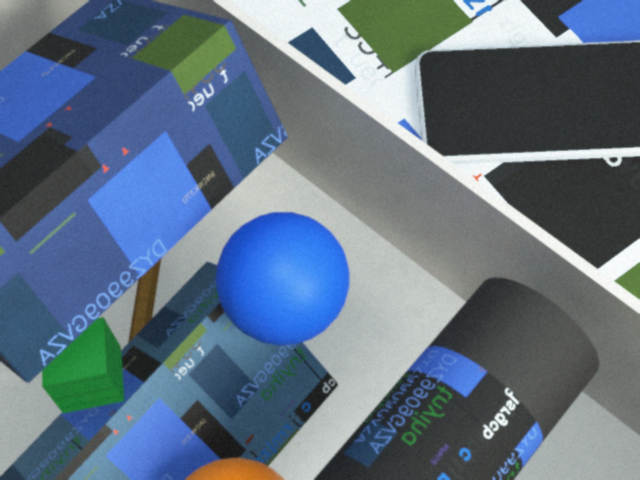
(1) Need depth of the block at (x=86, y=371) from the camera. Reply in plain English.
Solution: That's 16.5 in.
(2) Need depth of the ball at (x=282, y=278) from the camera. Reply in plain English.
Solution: That's 16.1 in.
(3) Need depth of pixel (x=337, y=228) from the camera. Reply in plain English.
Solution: That's 21.9 in.
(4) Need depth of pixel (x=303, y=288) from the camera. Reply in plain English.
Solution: That's 16.2 in.
